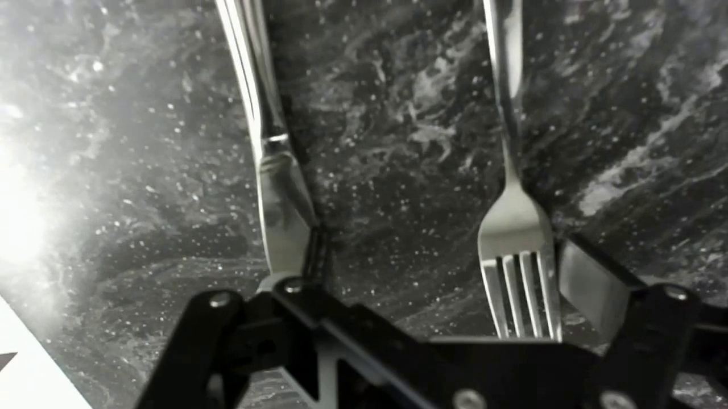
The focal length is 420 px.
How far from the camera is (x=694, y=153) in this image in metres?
0.135

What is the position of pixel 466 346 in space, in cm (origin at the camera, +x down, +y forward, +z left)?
(3.2, 9.5, -2.3)

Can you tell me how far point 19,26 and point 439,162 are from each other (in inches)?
5.39

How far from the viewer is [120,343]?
200 millimetres

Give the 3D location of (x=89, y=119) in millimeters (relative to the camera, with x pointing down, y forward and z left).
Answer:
(-29, 141, 94)

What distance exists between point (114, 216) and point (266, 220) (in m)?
0.063

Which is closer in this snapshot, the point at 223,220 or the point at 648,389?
the point at 648,389

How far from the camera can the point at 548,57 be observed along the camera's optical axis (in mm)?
122

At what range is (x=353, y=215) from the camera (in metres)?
0.154

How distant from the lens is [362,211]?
0.153 metres

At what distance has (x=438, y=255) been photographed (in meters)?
0.162

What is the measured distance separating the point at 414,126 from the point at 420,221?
0.121 ft

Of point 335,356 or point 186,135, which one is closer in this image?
point 335,356

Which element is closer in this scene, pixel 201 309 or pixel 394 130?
pixel 201 309

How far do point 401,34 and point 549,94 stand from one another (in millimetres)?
49

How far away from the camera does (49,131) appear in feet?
0.475

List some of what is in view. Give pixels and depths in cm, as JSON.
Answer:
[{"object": "groove-handled knife", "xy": [278, 205], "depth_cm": 14.8}, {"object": "four-tined metal fork", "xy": [515, 221], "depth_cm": 14.8}]

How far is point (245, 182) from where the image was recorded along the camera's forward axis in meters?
0.150
